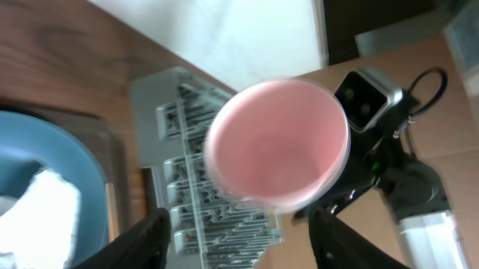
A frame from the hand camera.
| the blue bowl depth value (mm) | 257 |
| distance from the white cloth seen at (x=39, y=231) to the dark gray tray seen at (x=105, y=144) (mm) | 156 |
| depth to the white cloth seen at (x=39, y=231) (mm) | 244 |
